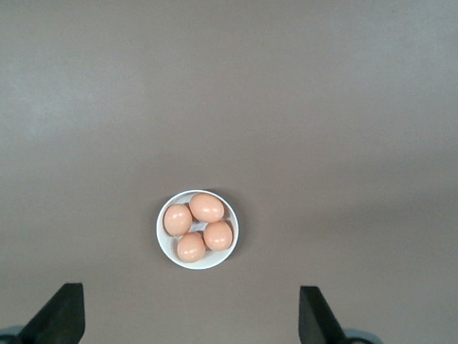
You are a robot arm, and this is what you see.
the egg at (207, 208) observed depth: 527mm
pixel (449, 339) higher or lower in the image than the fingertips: lower
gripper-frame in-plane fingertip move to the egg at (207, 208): left: 2mm, down: 51mm
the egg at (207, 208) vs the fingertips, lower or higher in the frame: higher
